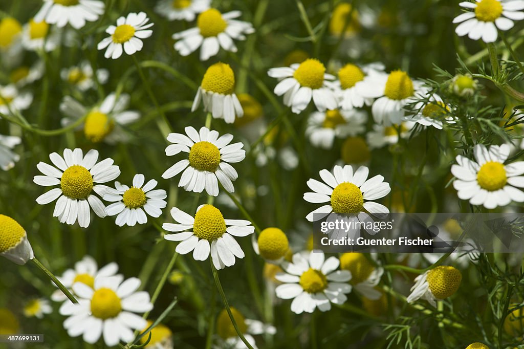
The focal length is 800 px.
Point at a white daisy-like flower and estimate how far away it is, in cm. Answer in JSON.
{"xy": [107, 309], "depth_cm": 17.7}
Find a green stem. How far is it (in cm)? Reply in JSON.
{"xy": [55, 280], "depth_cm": 18.1}
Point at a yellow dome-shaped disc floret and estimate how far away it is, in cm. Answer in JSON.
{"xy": [443, 281], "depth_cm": 19.2}
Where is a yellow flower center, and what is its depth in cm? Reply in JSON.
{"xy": [356, 266], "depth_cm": 21.1}
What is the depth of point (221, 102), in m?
0.214
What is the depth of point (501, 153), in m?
0.185
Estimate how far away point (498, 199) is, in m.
0.177
